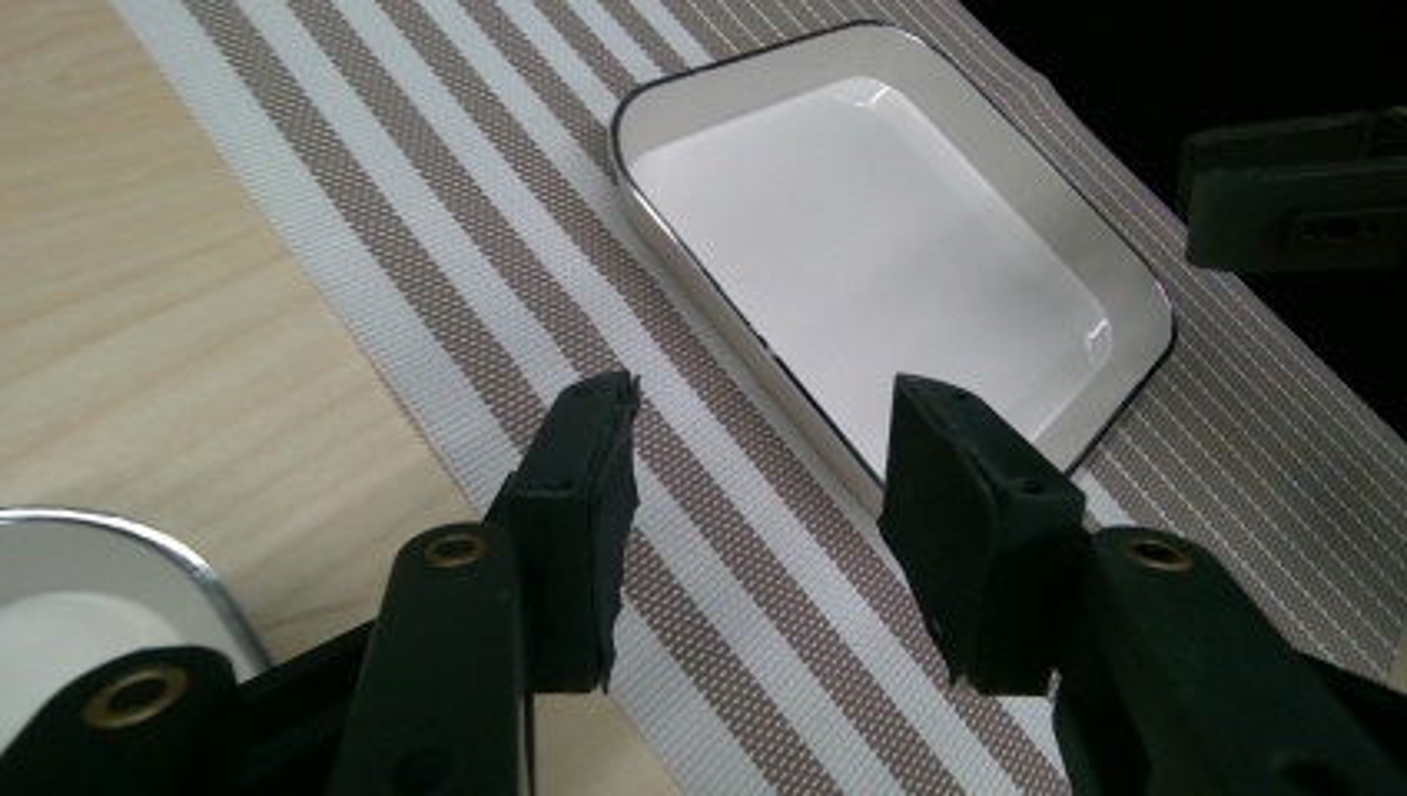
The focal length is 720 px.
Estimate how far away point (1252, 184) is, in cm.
16.4
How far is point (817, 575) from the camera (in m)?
0.168
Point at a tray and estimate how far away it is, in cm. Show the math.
Pixel: (881, 243)
Opposite edges: (734, 60), (1072, 466)
Apparent size = sqrt((1072 - 734)^2 + (466 - 60)^2) = 528 px
Real size ≈ 15.9 cm
Distance = focal length * real size / apparent size = 720 * 15.9 / 528 = 21.7 cm
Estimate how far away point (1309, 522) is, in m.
0.240
